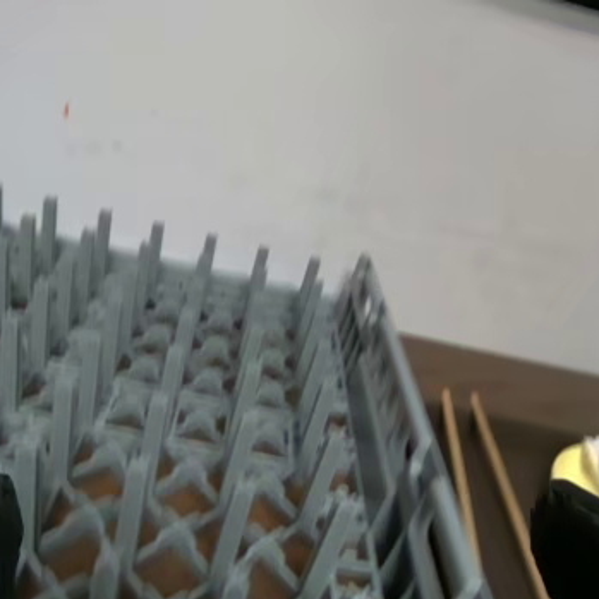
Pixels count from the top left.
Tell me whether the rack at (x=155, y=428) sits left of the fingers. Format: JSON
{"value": true}

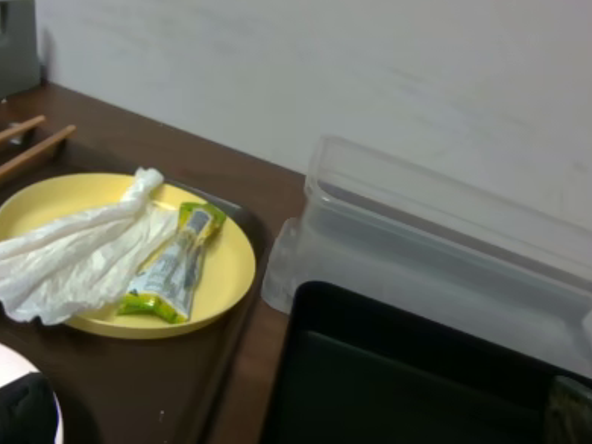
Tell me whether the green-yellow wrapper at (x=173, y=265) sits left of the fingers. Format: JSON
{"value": true}

